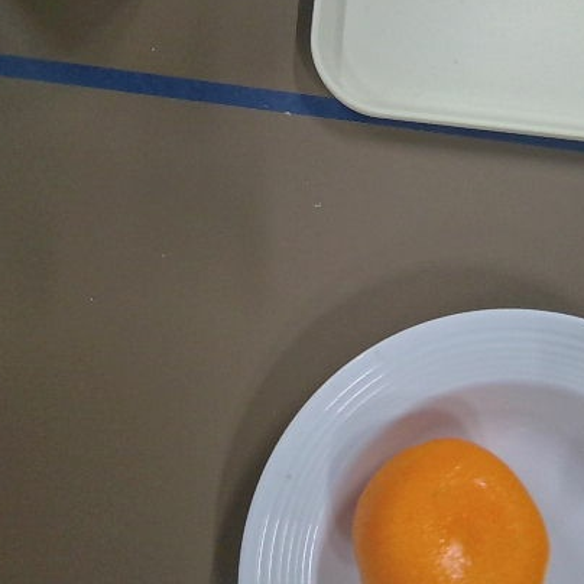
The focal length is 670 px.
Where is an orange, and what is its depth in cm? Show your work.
Location: (444, 515)
Opposite edges: (356, 510), (538, 510)
Size in pixels = 538 - 356 = 182 px
Physical size ≈ 7.3 cm
Depth = focal length * physical size / size in pixels = 670 * 7.3 / 182 = 26.9 cm
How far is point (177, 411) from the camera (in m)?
0.301
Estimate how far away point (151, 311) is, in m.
0.303
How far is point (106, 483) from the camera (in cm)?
29.6
